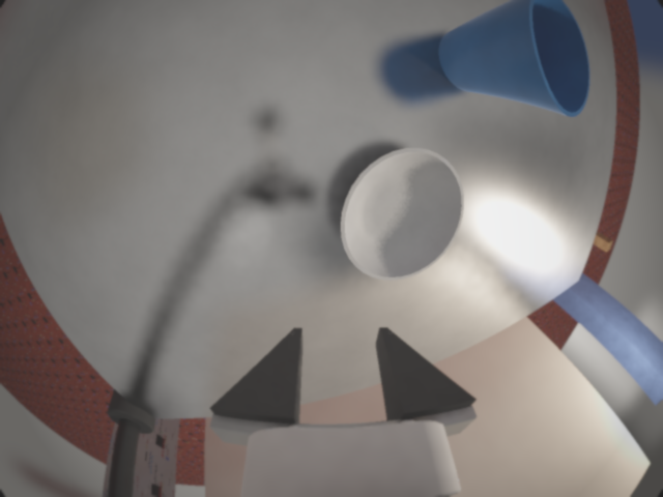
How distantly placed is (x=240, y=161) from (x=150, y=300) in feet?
0.519

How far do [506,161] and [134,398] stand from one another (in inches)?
23.02

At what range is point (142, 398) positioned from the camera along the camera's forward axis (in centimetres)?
26.0

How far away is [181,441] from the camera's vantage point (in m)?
1.594

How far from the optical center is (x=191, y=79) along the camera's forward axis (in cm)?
12.8

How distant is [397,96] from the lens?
0.549 feet

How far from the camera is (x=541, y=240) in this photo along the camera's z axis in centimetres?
29.6

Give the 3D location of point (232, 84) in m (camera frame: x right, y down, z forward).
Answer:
(-0.067, -0.111, 0.138)

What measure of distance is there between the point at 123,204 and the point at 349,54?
8.11 inches

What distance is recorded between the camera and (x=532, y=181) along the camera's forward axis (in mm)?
239

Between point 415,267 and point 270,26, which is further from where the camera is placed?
point 415,267

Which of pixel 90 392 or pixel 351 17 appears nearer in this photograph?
pixel 351 17

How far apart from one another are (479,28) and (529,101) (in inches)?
2.30

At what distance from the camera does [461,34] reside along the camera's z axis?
120 mm

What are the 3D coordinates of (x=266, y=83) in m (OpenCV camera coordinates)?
(-0.044, -0.112, 0.144)

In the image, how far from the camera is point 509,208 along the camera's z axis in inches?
9.75
